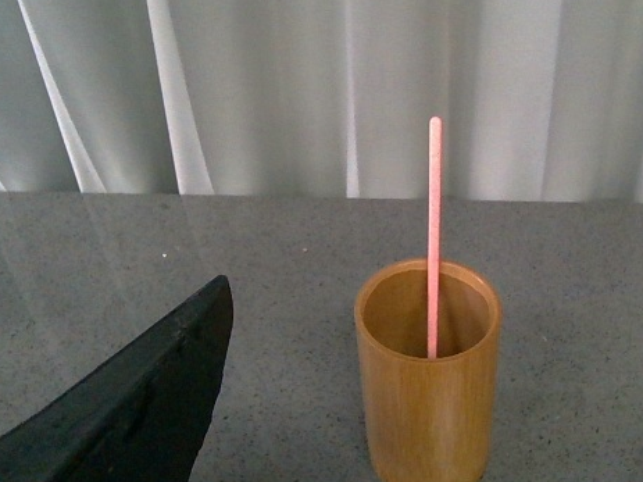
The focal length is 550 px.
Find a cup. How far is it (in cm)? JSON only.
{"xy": [428, 407], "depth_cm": 29.6}
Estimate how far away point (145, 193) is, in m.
0.675
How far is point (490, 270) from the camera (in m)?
0.540
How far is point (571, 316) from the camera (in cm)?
48.5
